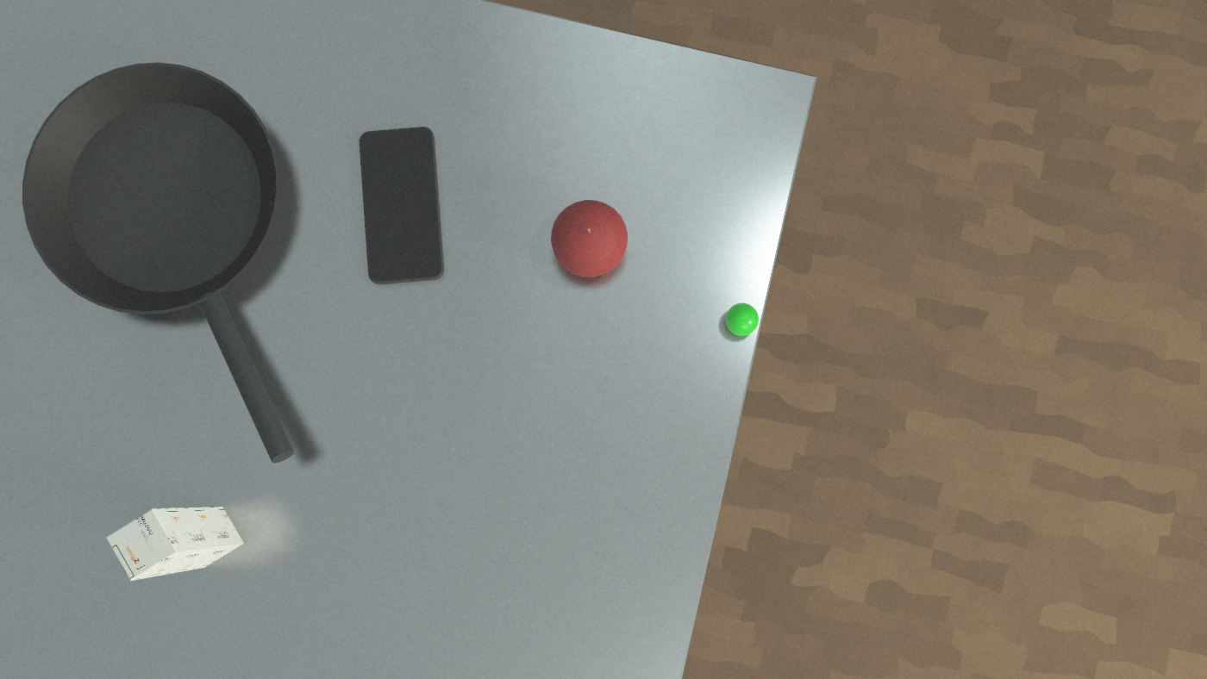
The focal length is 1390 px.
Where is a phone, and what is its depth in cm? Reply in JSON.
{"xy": [401, 205], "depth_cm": 133.5}
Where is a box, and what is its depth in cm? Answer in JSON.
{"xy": [173, 540], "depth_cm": 110.7}
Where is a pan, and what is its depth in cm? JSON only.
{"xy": [158, 203], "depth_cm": 133.8}
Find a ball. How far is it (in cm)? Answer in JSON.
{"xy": [741, 319], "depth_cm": 130.1}
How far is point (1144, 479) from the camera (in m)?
1.978
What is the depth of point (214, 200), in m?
1.339
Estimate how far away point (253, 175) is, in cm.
134.2
